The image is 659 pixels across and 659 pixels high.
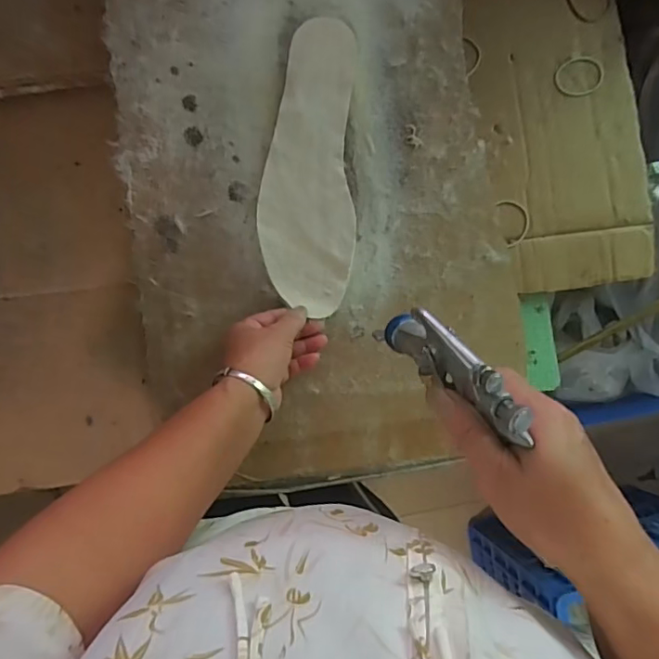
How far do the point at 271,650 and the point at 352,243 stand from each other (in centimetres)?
38.1

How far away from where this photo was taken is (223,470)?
39.5cm

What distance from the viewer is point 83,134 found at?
0.51 metres

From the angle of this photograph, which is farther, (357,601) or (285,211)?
(285,211)

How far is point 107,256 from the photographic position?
51.0 centimetres

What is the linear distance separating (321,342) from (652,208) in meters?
0.39

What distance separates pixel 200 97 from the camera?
1.676ft

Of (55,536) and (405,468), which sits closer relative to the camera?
(55,536)

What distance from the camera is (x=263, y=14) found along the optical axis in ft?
1.69

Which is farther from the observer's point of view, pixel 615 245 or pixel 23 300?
pixel 615 245

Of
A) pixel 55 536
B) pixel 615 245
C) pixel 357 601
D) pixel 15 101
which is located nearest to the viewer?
pixel 357 601

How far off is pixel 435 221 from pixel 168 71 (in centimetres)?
29.9

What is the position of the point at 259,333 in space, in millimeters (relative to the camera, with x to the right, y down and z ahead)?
(-60, 4, 453)

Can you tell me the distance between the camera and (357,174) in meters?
0.53

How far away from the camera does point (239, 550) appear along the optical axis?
10.96 inches

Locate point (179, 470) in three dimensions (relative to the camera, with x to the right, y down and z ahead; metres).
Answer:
(-0.103, 0.096, 0.358)

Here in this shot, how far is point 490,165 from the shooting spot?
1.826ft

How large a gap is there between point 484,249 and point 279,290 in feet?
0.71

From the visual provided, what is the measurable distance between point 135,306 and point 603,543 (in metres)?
0.43

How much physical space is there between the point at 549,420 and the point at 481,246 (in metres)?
0.30

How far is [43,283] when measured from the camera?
1.664 feet

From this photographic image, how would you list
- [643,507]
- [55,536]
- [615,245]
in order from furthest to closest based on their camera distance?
[643,507] → [615,245] → [55,536]

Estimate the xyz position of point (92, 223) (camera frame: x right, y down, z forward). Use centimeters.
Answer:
(-23.2, -10.4, 51.2)
